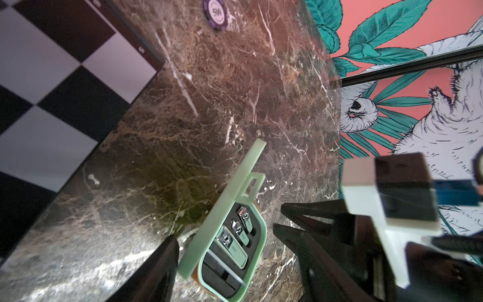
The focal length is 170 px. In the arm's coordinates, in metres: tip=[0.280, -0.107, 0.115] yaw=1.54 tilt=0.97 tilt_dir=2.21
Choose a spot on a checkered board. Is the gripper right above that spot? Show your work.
Checkered board: pixel (78, 65)
Spot straight below the gripper: (158, 208)
Gap right in the image ~ -0.063 m
Gap up in the image ~ 0.096 m
Image right, in the arm's axes = (cos(yaw), sin(yaw)) = (cos(1.54), sin(1.54)) = (0.031, 1.000)
Image up, in the arm's axes = (-sin(yaw), cos(yaw)) = (-1.000, 0.031)
Move = gap right * image right + gap up * image up = -0.063 * (0.031, 1.000) + 0.096 * (-1.000, 0.031) = (-0.098, -0.060) m
Goal = tip + move = (0.280, -0.107) + (-0.098, -0.060) = (0.182, -0.167) m
Length of the move = sqrt((-0.098)**2 + (-0.060)**2) = 0.115 m
Lined up (within 0.02 m)? 0.115 >= 0.02, so no
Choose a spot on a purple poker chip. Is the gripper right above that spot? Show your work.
Purple poker chip: pixel (220, 15)
Spot straight below the gripper: (158, 208)
Gap right in the image ~ 0.070 m
Gap up in the image ~ 0.218 m
Image right, in the arm's axes = (cos(yaw), sin(yaw)) = (cos(1.54), sin(1.54)) = (0.031, 1.000)
Image up, in the arm's axes = (-sin(yaw), cos(yaw)) = (-1.000, 0.031)
Move = gap right * image right + gap up * image up = 0.070 * (0.031, 1.000) + 0.218 * (-1.000, 0.031) = (-0.216, 0.077) m
Goal = tip + move = (0.280, -0.107) + (-0.216, 0.077) = (0.064, -0.030) m
Length of the move = sqrt((-0.216)**2 + 0.077**2) = 0.229 m
Lined up (within 0.02 m)? 0.229 >= 0.02, so no
